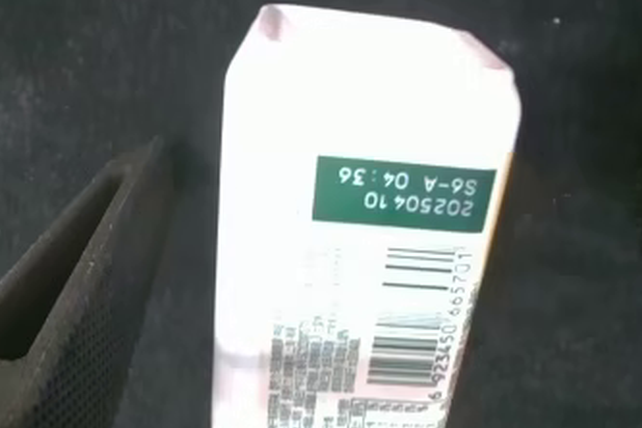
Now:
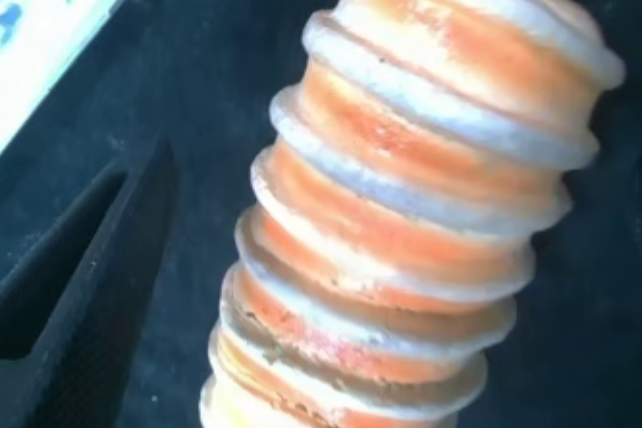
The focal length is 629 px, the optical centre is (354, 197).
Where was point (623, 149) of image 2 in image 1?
out of view
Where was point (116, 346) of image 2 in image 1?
on the gripper
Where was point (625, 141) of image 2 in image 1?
out of view
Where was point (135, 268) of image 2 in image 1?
on the gripper
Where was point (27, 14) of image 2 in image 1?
out of view
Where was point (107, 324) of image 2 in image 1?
on the gripper
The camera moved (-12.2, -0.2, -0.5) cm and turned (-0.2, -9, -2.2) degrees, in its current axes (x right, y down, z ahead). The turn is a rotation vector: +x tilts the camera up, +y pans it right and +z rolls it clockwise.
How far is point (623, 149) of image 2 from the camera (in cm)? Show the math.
Match in image 1: out of view, so can't triangulate
Depth ≈ 13.8 cm
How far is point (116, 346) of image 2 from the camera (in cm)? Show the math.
Match in image 1: it moves with the camera, so can't triangulate
Depth ≈ 10.0 cm
